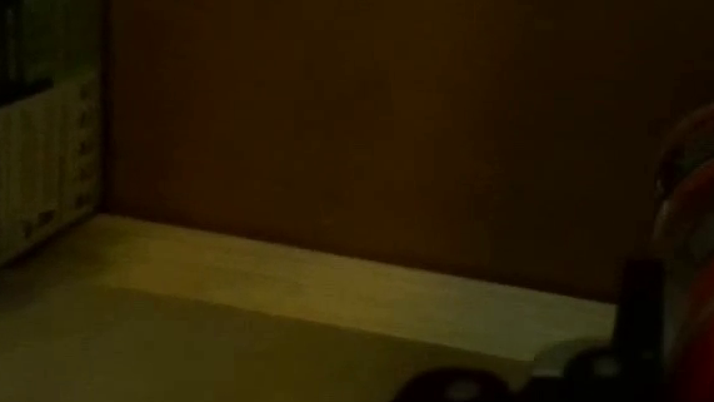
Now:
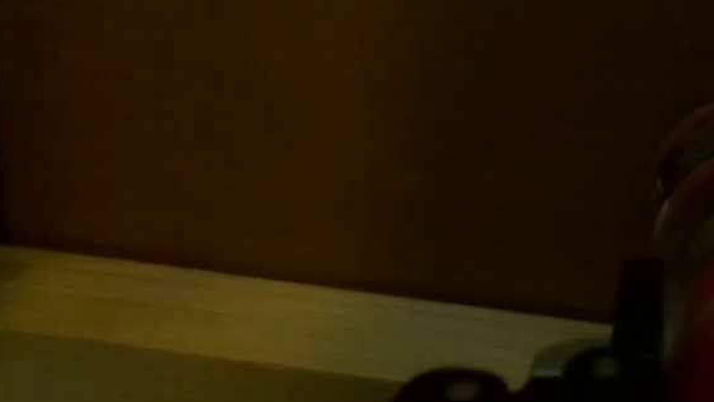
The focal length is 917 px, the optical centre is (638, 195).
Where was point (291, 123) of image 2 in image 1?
[373, 116]
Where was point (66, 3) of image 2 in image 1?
[181, 1]
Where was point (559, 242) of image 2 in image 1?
[606, 233]
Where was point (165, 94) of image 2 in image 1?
[262, 85]
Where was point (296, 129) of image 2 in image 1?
[377, 122]
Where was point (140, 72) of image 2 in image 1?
[242, 64]
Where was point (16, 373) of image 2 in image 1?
[131, 325]
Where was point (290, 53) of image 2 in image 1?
[377, 53]
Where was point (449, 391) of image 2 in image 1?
on the gripper
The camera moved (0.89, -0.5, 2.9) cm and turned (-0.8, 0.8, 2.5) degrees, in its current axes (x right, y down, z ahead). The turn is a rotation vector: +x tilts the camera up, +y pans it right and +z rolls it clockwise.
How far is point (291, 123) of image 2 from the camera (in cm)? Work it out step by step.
Same point in image 1: (373, 116)
Lens distortion: small
With the camera's turn undone = (373, 116) rotated by (0.8, -0.8, -2.5) degrees = (355, 115)
Parallax in x = 355 - 291 = 64 px
Pixels from centre = 355 - 638 = -283 px
Depth = (focal length · move right - pixels from centre · move ahead) / parallax = (917 · 0.89 - (-283) · 2.9) / 64 = (816.13 - (-820.7)) / 64 = 1636.83 / 64 = 25.6 cm
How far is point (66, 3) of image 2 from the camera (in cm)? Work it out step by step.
Same point in image 1: (181, 1)
Lens distortion: small
With the camera's turn undone = (181, 1) rotated by (0.8, -0.8, -2.5) degrees = (155, 7)
Parallax in x = 155 - 66 = 89 px
Pixels from centre = 155 - 638 = -483 px
Depth = (focal length · move right - pixels from centre · move ahead) / parallax = (917 · 0.89 - (-483) · 2.9) / 89 = (816.13 - (-1400.7)) / 89 = 2216.83 / 89 = 24.9 cm
